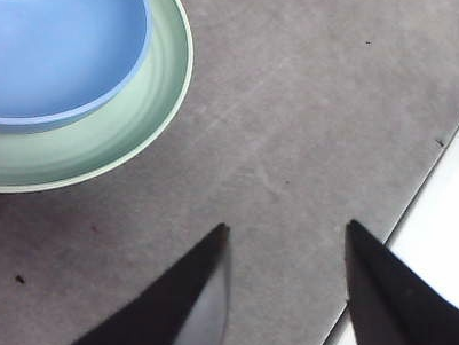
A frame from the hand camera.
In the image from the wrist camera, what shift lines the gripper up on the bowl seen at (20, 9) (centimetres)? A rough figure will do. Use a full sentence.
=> The planar move that aligns the end effector with the bowl seen at (20, 9) is 16 cm to the left and 2 cm up.
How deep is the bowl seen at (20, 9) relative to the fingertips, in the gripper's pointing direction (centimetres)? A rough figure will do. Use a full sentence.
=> Along where the gripper points, the separation between its tips and the bowl seen at (20, 9) is 20 cm.
